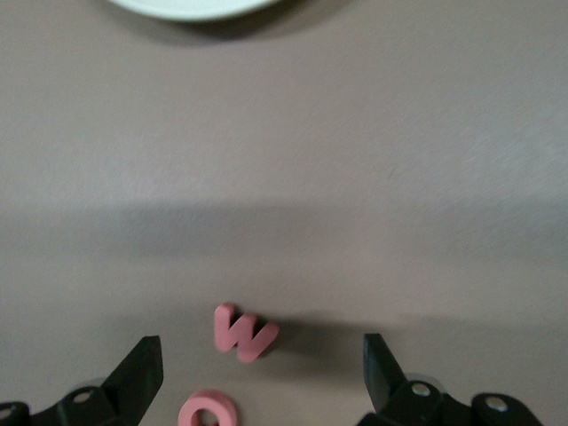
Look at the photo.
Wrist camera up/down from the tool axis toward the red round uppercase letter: Down
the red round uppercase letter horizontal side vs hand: Left
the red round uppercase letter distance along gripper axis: 1.3 in
